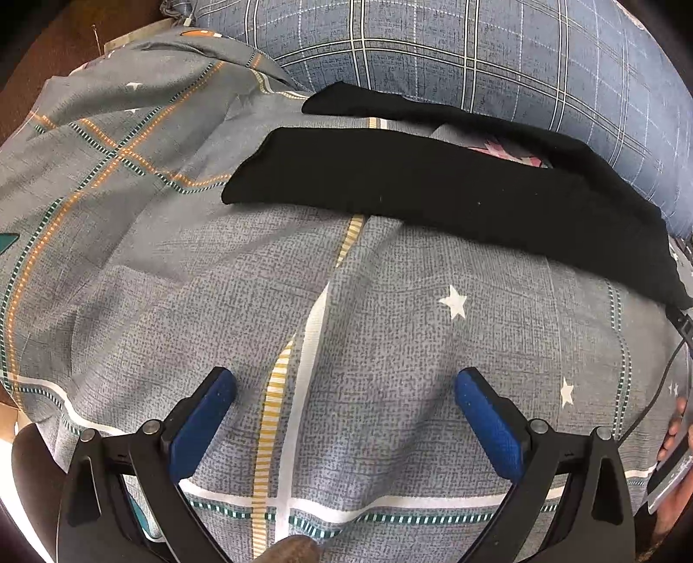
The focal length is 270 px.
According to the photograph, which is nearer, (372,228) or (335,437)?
(335,437)

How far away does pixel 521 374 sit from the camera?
0.106m

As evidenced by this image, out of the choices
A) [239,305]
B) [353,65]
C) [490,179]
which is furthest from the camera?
[353,65]

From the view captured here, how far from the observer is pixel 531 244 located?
0.443 feet

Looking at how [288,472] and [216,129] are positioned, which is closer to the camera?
[288,472]

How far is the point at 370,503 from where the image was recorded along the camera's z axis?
0.264ft

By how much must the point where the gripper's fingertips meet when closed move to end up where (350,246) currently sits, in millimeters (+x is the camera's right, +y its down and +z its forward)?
(3, -59, 10)

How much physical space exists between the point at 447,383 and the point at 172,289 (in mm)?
148

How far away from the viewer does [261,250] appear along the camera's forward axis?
0.140m

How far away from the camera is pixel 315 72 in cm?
28.7

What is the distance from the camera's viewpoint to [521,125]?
7.38 inches

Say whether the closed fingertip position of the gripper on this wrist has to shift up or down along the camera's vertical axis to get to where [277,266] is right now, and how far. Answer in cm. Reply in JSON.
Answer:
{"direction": "up", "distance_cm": 4.8}

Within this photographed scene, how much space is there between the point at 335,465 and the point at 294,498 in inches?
0.99

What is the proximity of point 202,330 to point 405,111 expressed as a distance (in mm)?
262

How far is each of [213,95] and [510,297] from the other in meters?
0.328

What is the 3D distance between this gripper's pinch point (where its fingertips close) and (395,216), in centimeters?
8.1

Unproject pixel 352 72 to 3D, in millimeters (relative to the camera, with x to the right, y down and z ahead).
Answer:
(10, -308, 282)

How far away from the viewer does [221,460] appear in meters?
0.084

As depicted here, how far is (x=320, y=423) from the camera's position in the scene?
95 mm

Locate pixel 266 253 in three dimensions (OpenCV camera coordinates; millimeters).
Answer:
(-42, -20, 138)

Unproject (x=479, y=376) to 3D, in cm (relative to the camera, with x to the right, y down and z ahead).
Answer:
(5.2, 3.3, 9.1)

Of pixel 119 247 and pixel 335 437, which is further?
pixel 119 247

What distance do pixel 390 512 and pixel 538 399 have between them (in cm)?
8.9

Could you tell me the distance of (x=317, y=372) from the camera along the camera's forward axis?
0.098 m

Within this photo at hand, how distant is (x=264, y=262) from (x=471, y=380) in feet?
0.371

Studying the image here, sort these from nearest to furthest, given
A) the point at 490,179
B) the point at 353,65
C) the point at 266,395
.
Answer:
1. the point at 266,395
2. the point at 490,179
3. the point at 353,65

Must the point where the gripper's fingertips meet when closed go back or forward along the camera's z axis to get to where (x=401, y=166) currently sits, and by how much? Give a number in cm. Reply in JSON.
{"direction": "forward", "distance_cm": 2.7}
